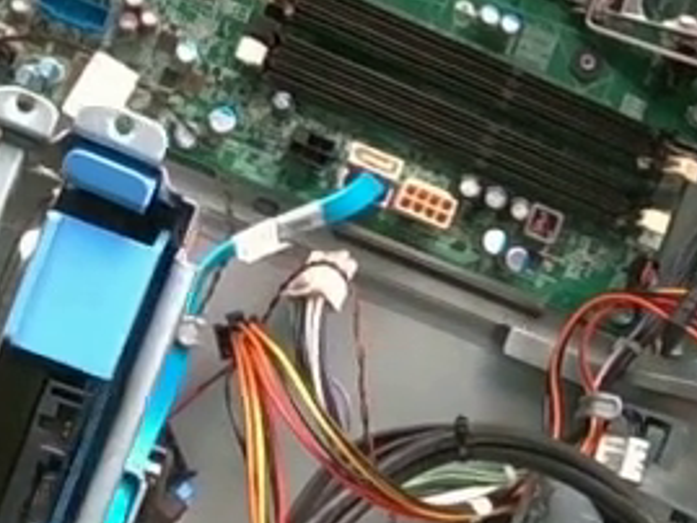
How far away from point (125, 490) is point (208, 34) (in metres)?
0.162

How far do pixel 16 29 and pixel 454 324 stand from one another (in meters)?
0.176

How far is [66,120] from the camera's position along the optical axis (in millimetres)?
193

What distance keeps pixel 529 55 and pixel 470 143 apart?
3.9 cm

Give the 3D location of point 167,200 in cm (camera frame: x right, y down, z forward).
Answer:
(-3.5, -1.2, 20.0)

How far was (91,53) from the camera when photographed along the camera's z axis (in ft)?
1.087

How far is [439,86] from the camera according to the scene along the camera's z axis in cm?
34.6

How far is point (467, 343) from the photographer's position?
365mm

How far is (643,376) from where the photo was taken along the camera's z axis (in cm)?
32.5

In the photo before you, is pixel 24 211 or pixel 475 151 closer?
pixel 24 211

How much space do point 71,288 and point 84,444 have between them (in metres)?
0.031

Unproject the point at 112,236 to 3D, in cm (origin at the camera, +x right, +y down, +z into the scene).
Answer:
(-4.5, -0.5, 19.4)

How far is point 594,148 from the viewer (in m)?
0.351

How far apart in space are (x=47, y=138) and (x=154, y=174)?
0.068ft

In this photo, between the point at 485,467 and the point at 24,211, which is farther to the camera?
the point at 485,467

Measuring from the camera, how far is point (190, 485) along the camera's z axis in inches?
13.43

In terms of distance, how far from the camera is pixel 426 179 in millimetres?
348

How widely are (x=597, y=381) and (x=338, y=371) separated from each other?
3.47 inches

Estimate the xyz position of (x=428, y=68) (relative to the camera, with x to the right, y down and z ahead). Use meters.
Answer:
(0.026, -0.063, 0.343)

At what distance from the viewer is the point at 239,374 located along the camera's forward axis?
0.965 ft

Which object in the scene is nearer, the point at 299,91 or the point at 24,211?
the point at 24,211
